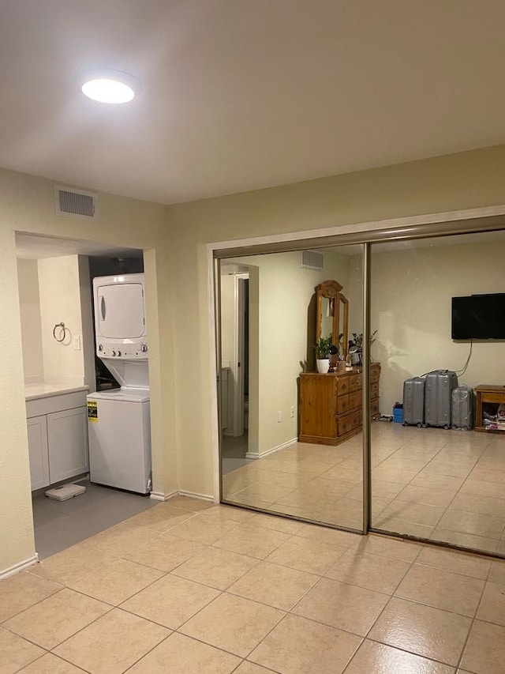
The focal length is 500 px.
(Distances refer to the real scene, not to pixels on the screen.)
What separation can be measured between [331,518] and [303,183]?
93.0 inches

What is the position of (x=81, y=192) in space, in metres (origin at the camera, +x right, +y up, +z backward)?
(-1.15, 0.97, -3.37)

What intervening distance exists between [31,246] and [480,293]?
3439 millimetres

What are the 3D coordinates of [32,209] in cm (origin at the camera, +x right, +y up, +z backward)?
(-134, 78, -305)

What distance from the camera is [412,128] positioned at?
2430mm

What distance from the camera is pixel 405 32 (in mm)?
1568

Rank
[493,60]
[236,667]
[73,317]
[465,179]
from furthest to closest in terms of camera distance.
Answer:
[73,317]
[465,179]
[236,667]
[493,60]

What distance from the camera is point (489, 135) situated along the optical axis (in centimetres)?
257

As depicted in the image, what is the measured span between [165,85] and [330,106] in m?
0.71

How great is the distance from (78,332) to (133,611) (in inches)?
113

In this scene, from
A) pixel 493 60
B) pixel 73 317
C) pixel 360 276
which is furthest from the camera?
pixel 73 317

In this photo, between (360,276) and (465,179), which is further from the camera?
(360,276)

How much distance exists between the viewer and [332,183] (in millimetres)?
3289

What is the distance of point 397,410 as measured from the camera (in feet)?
12.3

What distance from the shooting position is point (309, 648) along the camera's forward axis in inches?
87.4

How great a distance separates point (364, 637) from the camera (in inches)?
90.0

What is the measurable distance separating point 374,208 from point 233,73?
5.16 ft

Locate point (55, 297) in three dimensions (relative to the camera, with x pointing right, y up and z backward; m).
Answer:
(-1.95, 0.39, -4.95)

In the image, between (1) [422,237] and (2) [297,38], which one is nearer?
(2) [297,38]

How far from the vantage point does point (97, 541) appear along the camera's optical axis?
3.35m

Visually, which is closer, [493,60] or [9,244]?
[493,60]

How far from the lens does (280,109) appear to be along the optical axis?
7.08 ft

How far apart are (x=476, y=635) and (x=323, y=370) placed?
2228mm
